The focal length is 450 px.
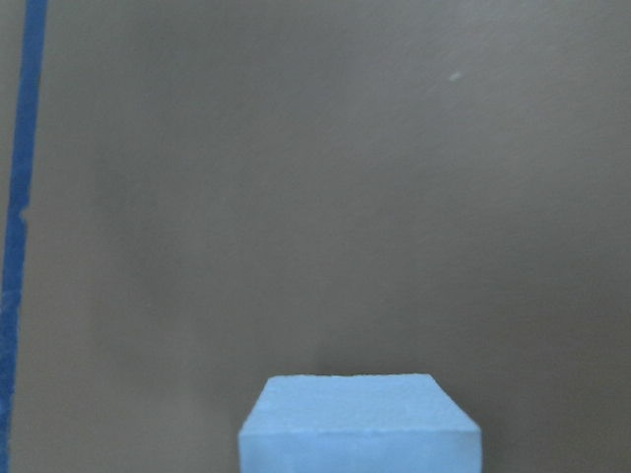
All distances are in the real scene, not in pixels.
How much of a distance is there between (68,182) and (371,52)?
151mm

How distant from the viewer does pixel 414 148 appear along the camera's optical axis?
196 mm

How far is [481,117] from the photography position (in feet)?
0.637

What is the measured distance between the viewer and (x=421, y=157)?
19.6 cm

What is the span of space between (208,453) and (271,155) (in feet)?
0.442

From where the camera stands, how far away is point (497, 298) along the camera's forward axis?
190 millimetres

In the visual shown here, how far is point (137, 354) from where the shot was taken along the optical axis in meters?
0.205

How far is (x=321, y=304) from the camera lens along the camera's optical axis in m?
0.198

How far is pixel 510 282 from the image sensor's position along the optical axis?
190 millimetres

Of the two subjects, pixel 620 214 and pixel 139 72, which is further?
pixel 139 72

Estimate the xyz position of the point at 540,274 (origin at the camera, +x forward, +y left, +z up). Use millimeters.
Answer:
(189, -93, -16)

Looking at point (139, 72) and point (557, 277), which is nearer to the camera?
point (557, 277)

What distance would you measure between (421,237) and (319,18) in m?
0.107

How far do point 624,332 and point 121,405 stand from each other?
8.54 inches

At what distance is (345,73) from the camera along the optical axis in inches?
7.89

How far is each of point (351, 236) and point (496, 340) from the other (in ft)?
0.243

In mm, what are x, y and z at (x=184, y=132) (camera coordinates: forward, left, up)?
(206, 59, 46)

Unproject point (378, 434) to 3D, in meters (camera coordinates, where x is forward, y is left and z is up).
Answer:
(0.119, -0.016, -0.052)

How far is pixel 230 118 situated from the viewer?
20.5 centimetres

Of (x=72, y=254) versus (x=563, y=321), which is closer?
(x=563, y=321)

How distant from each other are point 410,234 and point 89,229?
0.145 meters
